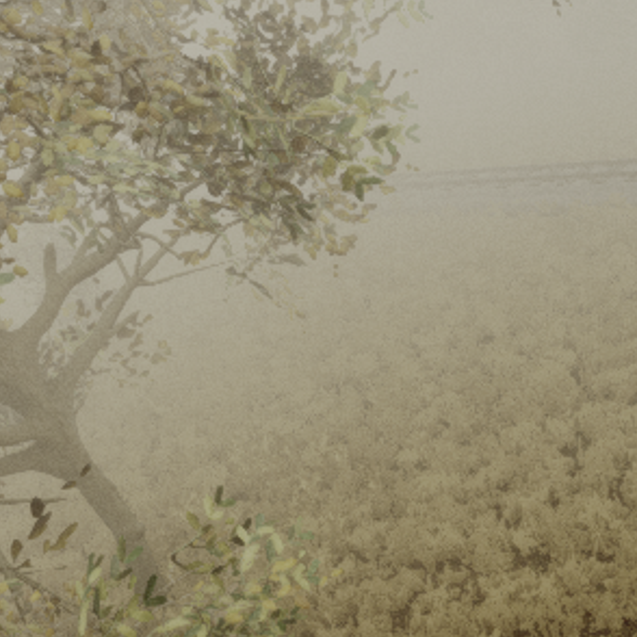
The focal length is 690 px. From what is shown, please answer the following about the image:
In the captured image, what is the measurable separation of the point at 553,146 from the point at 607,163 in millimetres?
5972

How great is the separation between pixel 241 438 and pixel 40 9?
33.3ft

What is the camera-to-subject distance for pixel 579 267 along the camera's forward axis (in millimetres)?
16424

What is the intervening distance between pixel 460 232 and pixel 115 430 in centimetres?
1279

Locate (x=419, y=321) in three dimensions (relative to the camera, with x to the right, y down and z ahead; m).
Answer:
(2.45, 0.12, 16.57)

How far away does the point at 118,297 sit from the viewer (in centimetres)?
1011

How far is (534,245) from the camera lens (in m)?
19.3

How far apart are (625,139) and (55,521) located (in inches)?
981

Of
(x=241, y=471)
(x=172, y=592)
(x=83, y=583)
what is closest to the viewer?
(x=83, y=583)

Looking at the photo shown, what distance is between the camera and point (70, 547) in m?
12.2

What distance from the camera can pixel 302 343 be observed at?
17.5 meters

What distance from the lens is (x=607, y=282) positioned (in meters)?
15.1

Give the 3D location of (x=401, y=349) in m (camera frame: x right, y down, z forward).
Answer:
(1.89, 0.74, 15.36)

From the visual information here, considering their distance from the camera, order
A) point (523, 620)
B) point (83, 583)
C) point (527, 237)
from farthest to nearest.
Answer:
point (527, 237) → point (523, 620) → point (83, 583)

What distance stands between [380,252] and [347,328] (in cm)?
538

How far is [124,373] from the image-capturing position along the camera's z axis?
18.8 m

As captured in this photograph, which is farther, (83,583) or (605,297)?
(605,297)

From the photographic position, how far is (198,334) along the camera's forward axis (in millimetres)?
19498

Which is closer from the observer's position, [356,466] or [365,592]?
[365,592]

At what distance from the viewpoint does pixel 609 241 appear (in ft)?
58.4

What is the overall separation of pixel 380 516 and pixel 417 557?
166 cm

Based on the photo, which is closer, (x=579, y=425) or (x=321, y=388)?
(x=579, y=425)
